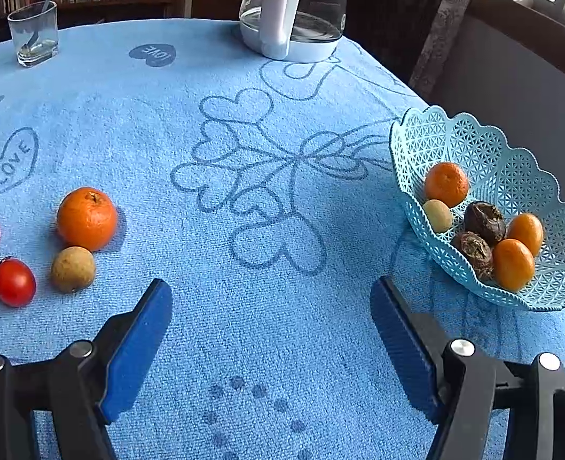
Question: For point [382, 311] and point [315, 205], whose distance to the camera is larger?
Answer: point [315, 205]

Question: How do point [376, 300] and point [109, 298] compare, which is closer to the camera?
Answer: point [376, 300]

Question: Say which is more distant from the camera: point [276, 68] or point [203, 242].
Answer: point [276, 68]

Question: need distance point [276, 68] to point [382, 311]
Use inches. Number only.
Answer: 13.7

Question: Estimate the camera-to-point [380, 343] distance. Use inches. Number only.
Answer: 7.0

